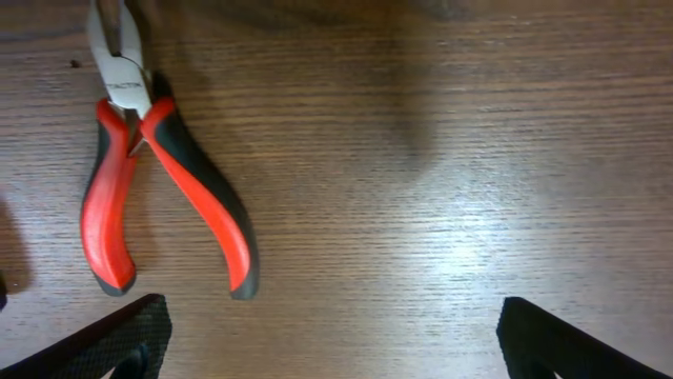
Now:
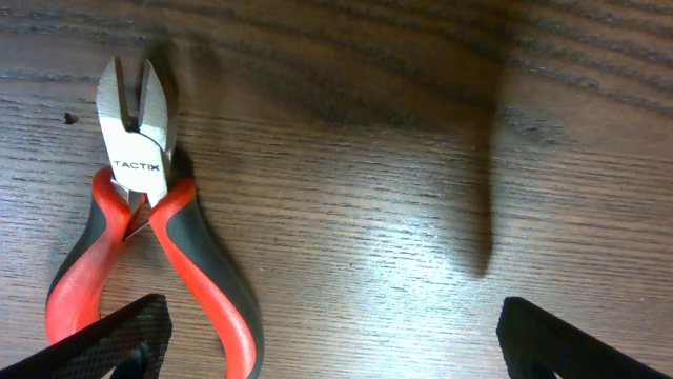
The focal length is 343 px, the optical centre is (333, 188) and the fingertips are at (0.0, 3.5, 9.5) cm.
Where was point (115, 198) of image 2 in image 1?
[114, 117]
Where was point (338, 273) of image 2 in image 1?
[308, 172]
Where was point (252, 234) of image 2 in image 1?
[229, 145]
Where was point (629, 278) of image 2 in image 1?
[566, 140]
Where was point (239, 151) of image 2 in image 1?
[204, 69]
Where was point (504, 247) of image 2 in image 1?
[442, 125]
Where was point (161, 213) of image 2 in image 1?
[150, 122]
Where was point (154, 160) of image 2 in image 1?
[136, 78]
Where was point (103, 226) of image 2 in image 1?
[109, 143]
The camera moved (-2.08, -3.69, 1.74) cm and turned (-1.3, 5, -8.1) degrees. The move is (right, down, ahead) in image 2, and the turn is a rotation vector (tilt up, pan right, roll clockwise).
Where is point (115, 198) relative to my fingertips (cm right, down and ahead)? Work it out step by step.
Same point in image 1: (114, 117)
Lens distortion: small
With the camera's turn undone = (114, 117) rotated by (1.3, -5, 8.1) degrees = (82, 70)
Disparity in y = 70 - 198 = -128 px
Pixels from centre = 70 - 188 = -118 px
Depth = (focal length * move down - pixels from centre * move ahead) / disparity = (343 * (-3.69) - (-118) * 1.74) / (-128) = (-1265.67 - (-205.32)) / (-128) = -1060.35 / (-128) = 8.3 cm
Right of the camera = (x - centre x) * depth / focal length = (115 - 333) * 8.3 / 343 = -5.3 cm
Down from the camera = (y - centre y) * depth / focal length = (198 - 188) * 8.3 / 343 = 0.2 cm
Offset = (right, down, depth) - fingertips = (-5.3, 0.2, 8.3) - (0.0, 3.5, 9.5) = (-5.3, -3.3, -1.2) cm
Between the fingers? no
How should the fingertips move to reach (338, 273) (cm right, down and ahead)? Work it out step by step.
Same point in image 1: (308, 172)
Lens distortion: small
With the camera's turn undone = (308, 172) rotated by (1.3, -5, 8.1) degrees = (281, 158)
Disparity in y = 158 - 273 = -115 px
Pixels from centre = 158 - 188 = -30 px
Depth = (focal length * move down - pixels from centre * move ahead) / disparity = (343 * (-3.69) - (-30) * 1.74) / (-115) = (-1265.67 - (-52.2)) / (-115) = -1213.47 / (-115) = 10.6 cm
Right of the camera = (x - centre x) * depth / focal length = (338 - 333) * 10.6 / 343 = 0.2 cm
Down from the camera = (y - centre y) * depth / focal length = (273 - 188) * 10.6 / 343 = 2.6 cm
Offset = (right, down, depth) - fingertips = (0.2, 2.6, 10.6) - (0.0, 3.5, 9.5) = (0.2, -0.9, 1.1) cm
Between the fingers? maybe
